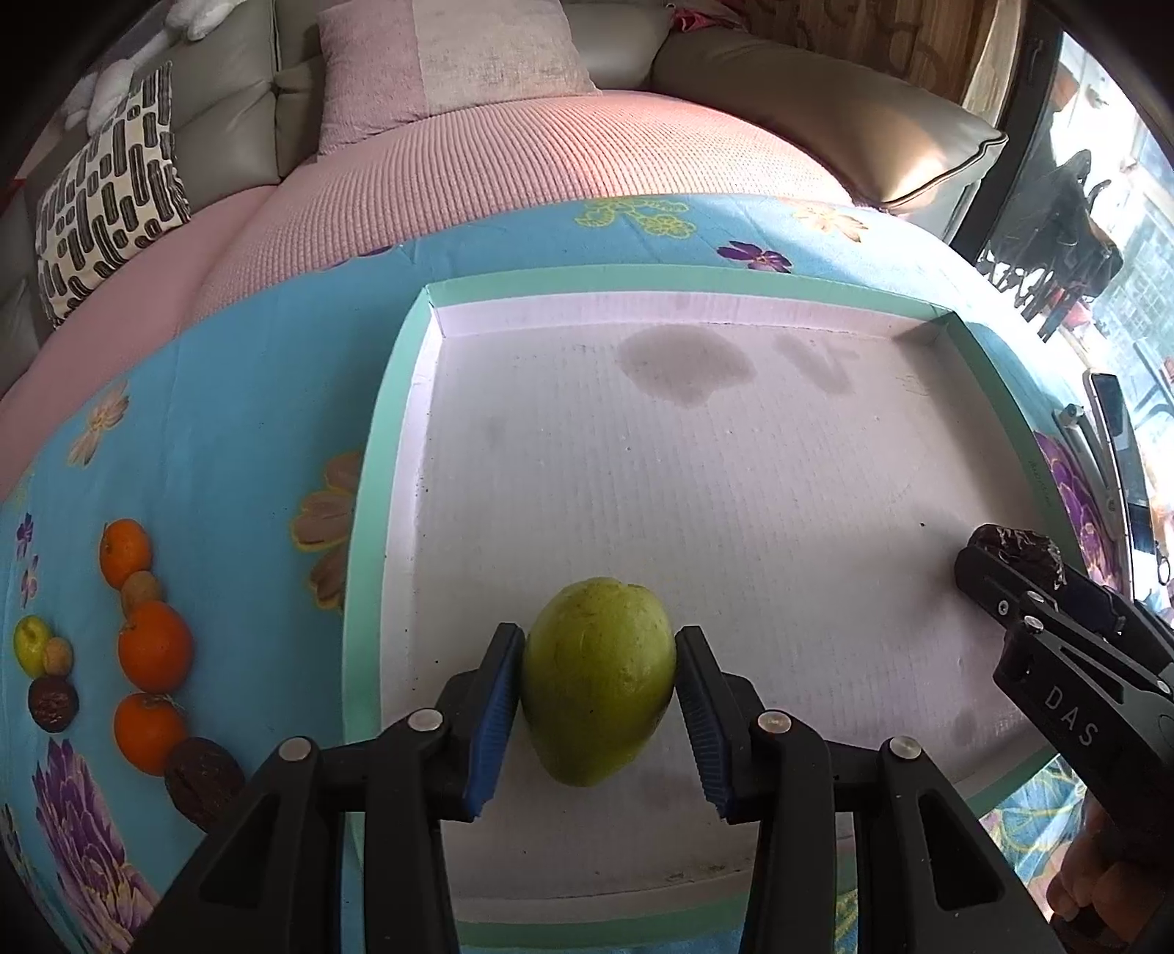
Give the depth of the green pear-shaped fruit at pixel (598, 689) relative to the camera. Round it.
The depth is 9 centimeters.
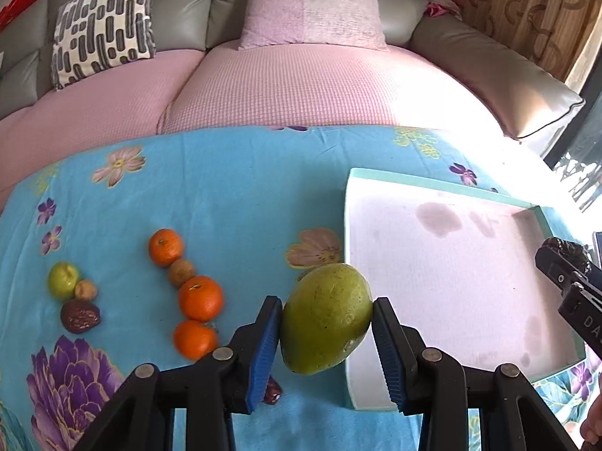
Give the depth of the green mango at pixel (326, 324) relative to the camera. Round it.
The depth is 10 centimeters.
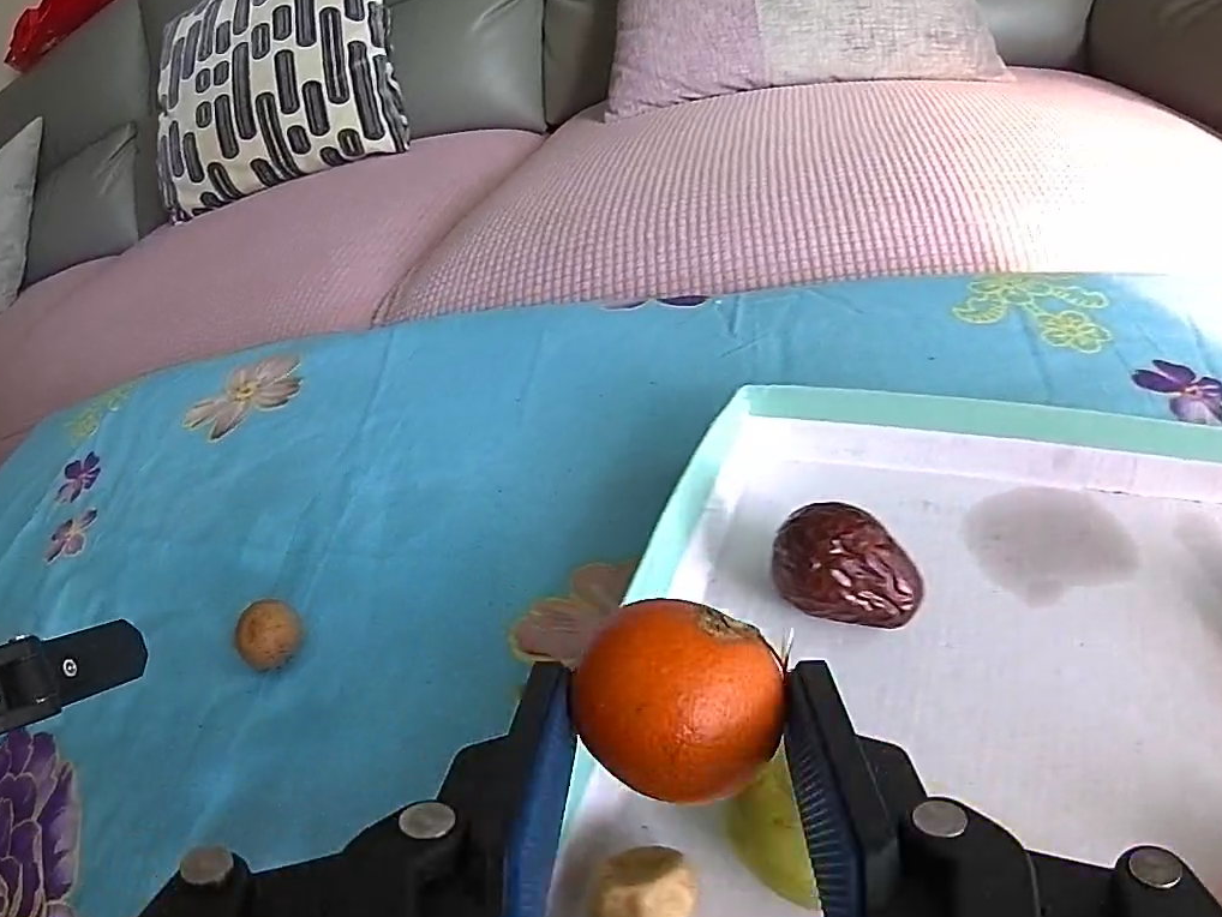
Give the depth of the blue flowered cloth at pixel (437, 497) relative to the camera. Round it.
The depth is 29 centimeters.
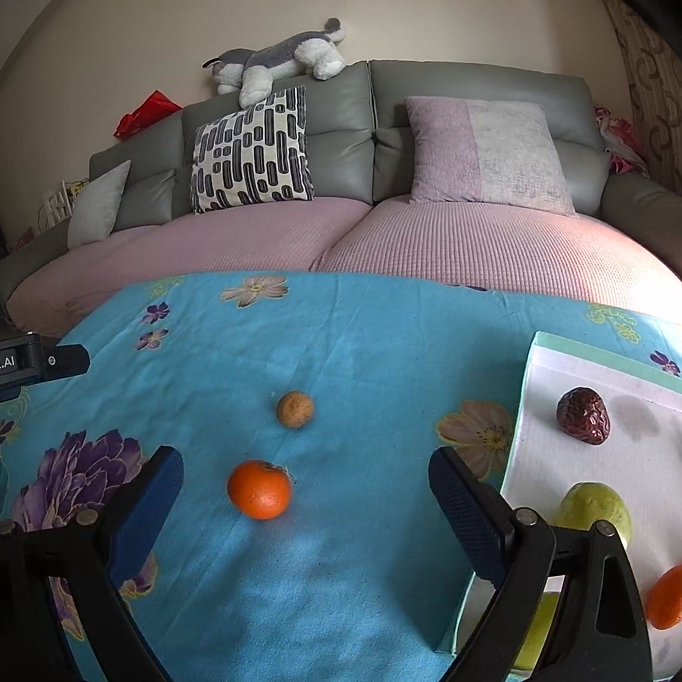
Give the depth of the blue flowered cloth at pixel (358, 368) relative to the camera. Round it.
The depth is 26 centimeters.
